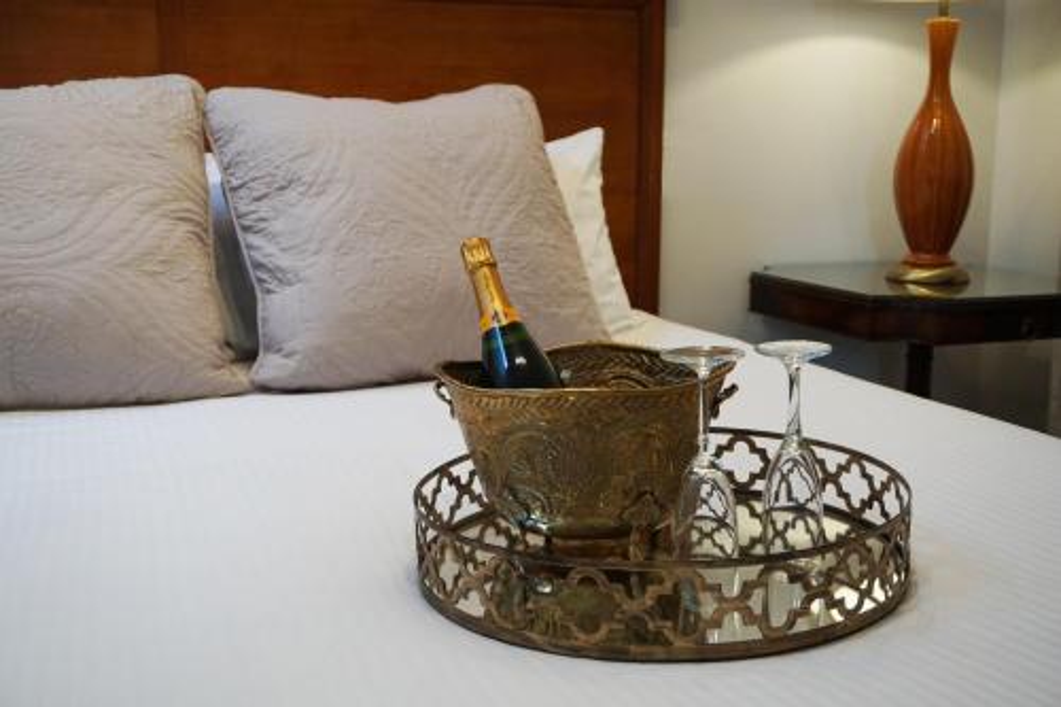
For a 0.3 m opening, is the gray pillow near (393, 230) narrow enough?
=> No
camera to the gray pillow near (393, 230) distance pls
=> 2.47 m
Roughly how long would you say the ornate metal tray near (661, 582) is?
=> 0.39 m
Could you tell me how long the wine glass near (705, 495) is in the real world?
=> 0.25 m
